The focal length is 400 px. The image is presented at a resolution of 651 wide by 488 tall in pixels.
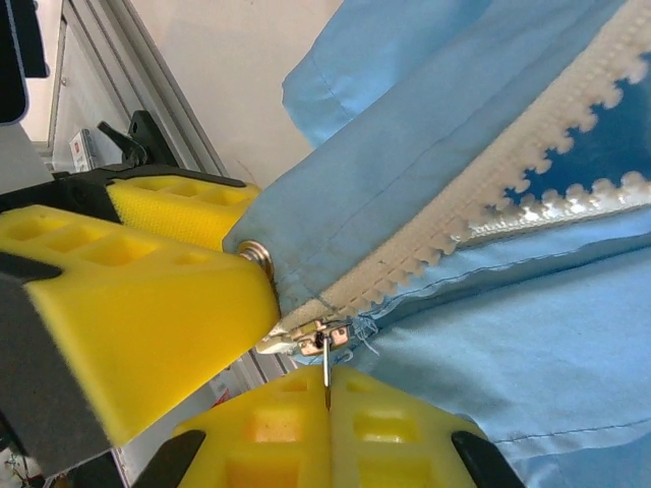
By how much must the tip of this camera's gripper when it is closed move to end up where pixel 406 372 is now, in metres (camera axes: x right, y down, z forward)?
(0.026, 0.009, 0.037)

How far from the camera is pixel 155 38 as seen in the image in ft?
1.064

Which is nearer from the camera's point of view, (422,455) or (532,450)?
(422,455)

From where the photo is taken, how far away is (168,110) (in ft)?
1.086

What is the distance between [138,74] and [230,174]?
0.522 feet

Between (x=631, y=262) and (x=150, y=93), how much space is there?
0.363m

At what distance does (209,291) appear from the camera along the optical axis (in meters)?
0.074

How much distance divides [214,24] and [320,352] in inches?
10.15

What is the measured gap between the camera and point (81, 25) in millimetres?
424

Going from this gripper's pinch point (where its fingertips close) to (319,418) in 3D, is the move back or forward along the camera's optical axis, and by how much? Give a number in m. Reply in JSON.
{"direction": "back", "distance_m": 0.026}

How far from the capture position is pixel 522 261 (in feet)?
0.369

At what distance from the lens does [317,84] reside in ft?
0.534

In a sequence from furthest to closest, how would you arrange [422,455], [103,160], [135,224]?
[103,160]
[135,224]
[422,455]

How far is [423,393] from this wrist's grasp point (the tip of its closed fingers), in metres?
0.053

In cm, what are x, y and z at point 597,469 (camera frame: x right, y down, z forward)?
(8.5, 7.0, 12.3)

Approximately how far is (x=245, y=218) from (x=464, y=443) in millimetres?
62

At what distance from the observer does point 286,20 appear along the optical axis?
0.220 meters

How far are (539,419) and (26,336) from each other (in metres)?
0.135

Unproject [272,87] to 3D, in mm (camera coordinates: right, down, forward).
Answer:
(-31, -93, 237)

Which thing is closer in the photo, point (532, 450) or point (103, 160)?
point (532, 450)

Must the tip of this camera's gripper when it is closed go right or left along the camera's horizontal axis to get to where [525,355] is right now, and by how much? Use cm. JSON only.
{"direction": "right", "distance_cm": 5.8}

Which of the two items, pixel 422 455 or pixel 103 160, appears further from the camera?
pixel 103 160

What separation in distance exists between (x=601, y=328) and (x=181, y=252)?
107 millimetres

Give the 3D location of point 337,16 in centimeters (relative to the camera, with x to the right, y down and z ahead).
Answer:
(0.5, -9.0, 15.7)

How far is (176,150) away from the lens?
333 millimetres

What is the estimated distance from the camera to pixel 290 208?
87 mm

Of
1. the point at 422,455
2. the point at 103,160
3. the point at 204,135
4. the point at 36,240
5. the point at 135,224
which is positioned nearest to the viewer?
the point at 422,455
